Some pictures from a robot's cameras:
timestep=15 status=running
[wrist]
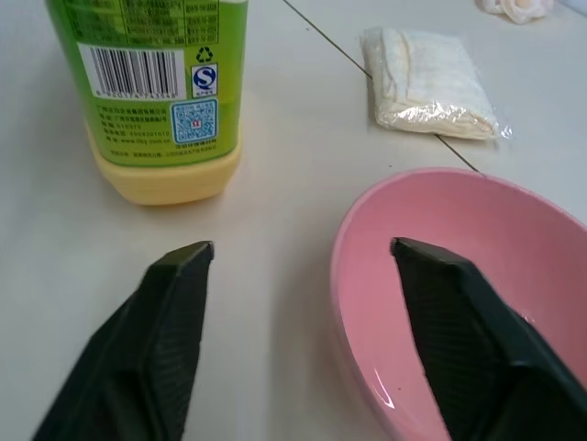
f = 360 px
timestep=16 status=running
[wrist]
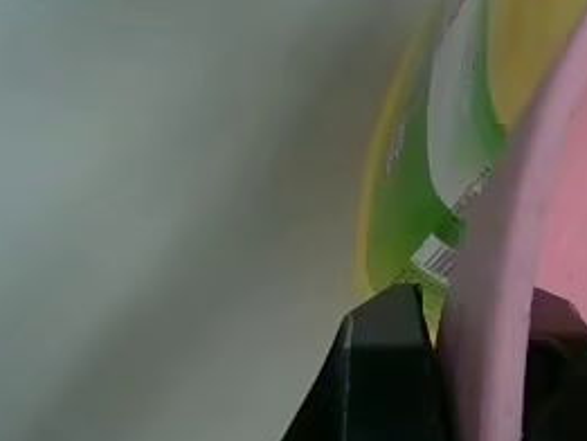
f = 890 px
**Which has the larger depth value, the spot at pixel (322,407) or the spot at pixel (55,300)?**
The spot at pixel (55,300)

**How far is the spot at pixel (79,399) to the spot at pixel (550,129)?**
0.209 meters

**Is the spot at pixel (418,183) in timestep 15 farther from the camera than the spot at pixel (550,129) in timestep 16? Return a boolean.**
True

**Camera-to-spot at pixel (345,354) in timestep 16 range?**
0.073 meters

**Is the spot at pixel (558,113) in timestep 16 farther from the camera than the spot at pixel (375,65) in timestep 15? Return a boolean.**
False

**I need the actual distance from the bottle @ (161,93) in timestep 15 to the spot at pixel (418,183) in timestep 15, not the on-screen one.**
0.112 meters

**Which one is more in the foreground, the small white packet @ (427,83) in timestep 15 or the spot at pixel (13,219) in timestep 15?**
The spot at pixel (13,219) in timestep 15

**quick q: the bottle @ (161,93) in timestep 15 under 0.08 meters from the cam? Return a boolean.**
False

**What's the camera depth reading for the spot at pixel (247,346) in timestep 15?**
0.159 meters

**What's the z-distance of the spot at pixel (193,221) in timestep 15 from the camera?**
0.188 meters

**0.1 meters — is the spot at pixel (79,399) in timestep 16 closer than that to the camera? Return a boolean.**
False

